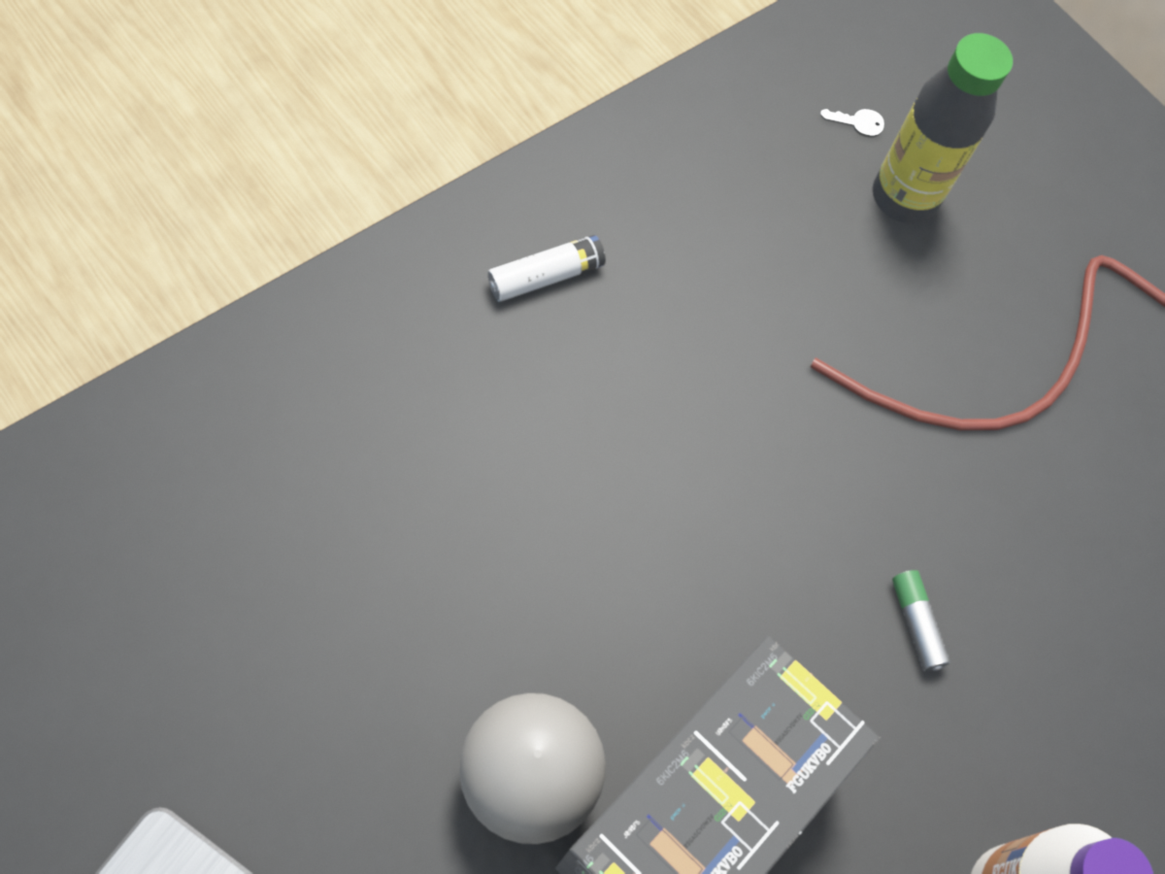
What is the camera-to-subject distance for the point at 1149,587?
0.70 m

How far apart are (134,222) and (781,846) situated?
1175 mm

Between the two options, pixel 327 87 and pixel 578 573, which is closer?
pixel 578 573

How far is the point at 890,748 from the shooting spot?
65.5 cm

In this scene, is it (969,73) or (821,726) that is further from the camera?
(969,73)

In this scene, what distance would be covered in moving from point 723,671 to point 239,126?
1118mm

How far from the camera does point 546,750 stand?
1.874 ft

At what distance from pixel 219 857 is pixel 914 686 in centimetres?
34.7

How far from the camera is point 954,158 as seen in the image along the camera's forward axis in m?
0.73

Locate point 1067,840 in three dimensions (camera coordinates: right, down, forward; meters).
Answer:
(0.208, 0.173, 0.564)

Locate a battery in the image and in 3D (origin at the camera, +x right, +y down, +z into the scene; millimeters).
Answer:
[547, 268], at (-20, -93, 728)

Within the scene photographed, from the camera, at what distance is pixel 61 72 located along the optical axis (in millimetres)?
1556

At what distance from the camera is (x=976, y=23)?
0.86 m

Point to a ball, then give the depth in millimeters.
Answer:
(532,768), 568 millimeters

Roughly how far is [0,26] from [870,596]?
135.5cm

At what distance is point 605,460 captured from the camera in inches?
27.67

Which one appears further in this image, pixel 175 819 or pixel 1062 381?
pixel 1062 381

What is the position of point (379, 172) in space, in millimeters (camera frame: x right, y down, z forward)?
(-239, -311, 1544)

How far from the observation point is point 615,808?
0.56 meters
